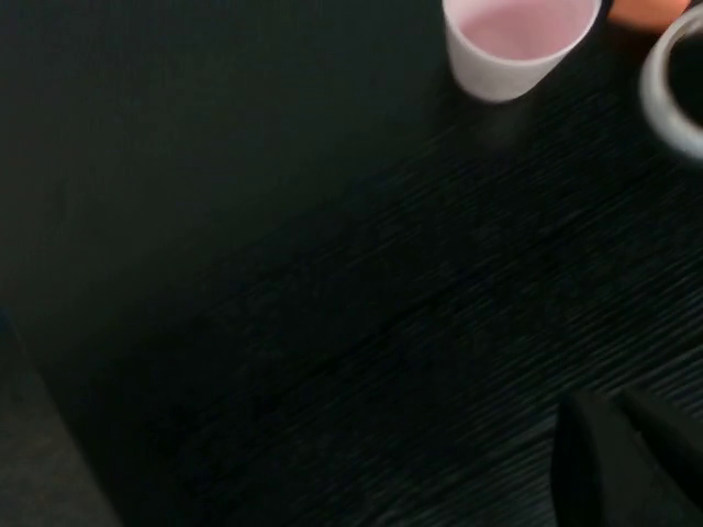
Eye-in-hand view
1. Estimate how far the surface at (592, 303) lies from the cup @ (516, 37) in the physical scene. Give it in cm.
About 17.2 cm
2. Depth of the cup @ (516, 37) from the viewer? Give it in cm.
About 42.1 cm
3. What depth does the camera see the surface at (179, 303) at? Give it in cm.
About 40.8 cm
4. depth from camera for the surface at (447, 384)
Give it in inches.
About 15.3 in
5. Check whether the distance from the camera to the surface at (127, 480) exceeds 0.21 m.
Yep
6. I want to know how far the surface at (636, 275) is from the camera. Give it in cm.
About 39.3 cm
